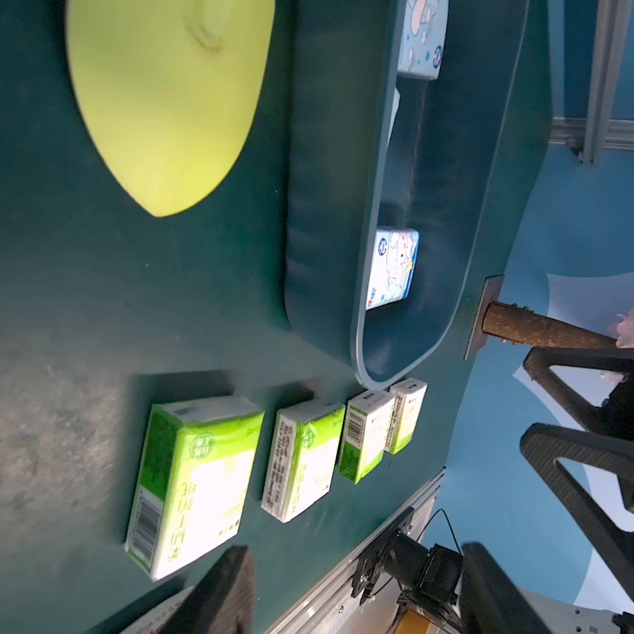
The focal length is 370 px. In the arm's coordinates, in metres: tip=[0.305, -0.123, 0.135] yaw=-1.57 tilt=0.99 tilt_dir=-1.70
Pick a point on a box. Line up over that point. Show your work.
Box: pixel (199, 448)
Spot straight below the gripper: (111, 371)
Error right in the picture ≈ 0.012 m
Error up in the picture ≈ -0.040 m
Picture right, in the arm's axes = (cos(yaw), sin(yaw)) = (cos(-1.57), sin(-1.57)) = (0.001, -1.000)
Picture up, in the arm's axes = (-sin(yaw), cos(yaw)) = (1.000, 0.001)
Move = error right · picture right + error up · picture up = 0.012 · (0.001, -1.000) + (-0.040) · (1.000, 0.001) = (-0.040, -0.012) m
Target = tip + move = (0.305, -0.123) + (-0.040, -0.012) = (0.265, -0.135) m
Distance to move = √((-0.040)² + (-0.012)²) = 0.042 m
Lined up already (within 0.02 m)? 0.042 ≥ 0.02, so no
